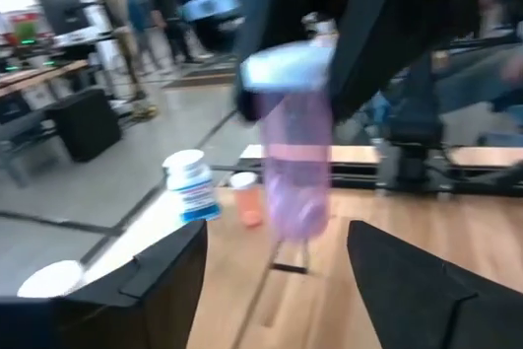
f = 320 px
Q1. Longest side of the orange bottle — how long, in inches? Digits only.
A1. 2.6

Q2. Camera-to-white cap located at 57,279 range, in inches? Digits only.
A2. 9.1

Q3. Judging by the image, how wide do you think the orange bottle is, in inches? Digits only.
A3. 1.1

